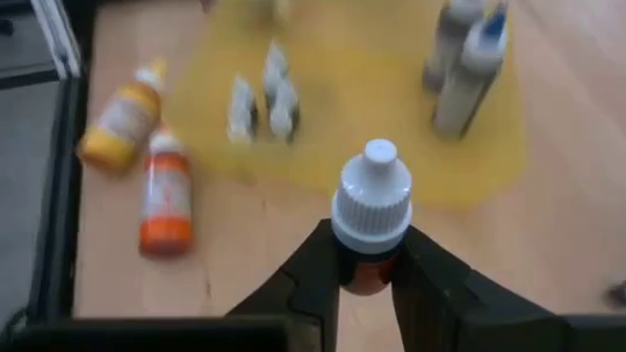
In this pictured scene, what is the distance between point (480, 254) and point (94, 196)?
308 millimetres

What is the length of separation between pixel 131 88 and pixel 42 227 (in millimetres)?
131

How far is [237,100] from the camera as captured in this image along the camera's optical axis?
0.31m

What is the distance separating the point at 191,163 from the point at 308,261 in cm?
25.5

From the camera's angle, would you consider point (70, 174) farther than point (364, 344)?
Yes

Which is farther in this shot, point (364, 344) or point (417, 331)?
point (364, 344)

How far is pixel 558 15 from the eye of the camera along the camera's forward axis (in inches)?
16.45

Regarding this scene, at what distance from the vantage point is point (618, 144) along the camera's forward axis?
0.32m

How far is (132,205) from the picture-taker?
1.005ft

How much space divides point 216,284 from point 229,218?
5.1cm

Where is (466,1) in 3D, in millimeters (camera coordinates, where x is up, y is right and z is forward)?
(133, 117, 281)

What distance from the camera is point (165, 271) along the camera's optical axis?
0.28 m

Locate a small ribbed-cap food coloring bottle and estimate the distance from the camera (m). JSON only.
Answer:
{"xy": [366, 209], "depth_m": 0.076}

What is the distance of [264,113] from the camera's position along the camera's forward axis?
0.35 m

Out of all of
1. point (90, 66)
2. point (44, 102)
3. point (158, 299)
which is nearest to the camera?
point (158, 299)

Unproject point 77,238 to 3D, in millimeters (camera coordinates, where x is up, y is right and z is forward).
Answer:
(-49, -184, 298)

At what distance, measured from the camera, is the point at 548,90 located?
1.175 ft

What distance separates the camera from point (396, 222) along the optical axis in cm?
8.0
